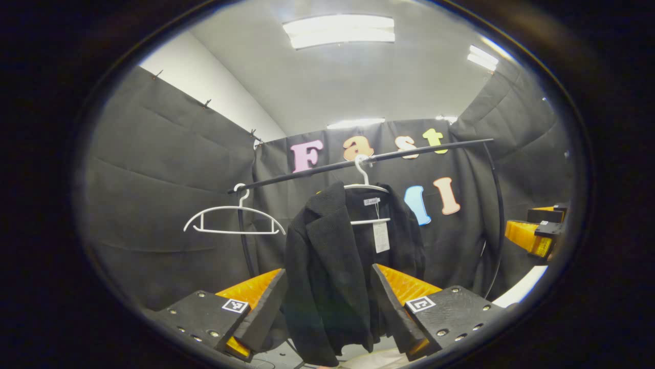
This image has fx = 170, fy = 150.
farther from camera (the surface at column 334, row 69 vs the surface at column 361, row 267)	The surface at column 334, row 69
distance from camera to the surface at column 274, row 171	50.6 inches
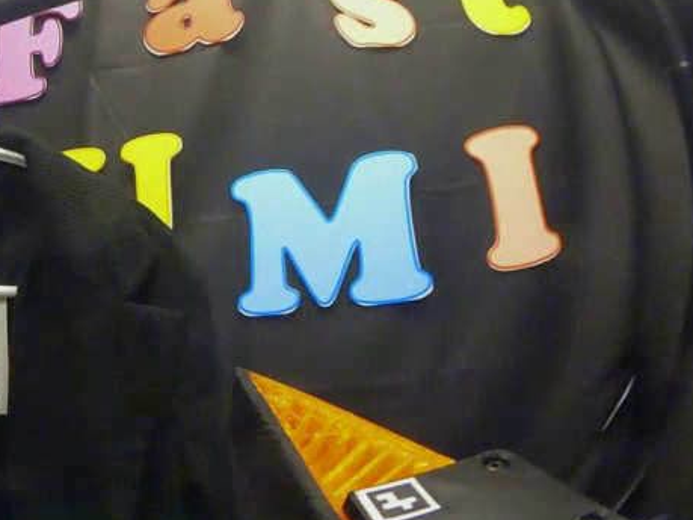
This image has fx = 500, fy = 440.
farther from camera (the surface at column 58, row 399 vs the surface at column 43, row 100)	The surface at column 43, row 100
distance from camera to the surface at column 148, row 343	10.7 inches
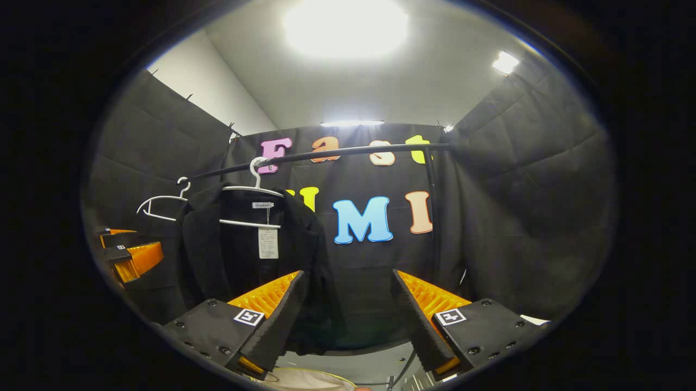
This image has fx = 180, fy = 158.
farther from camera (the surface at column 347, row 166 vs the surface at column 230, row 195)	The surface at column 347, row 166
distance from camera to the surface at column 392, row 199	41.8 inches
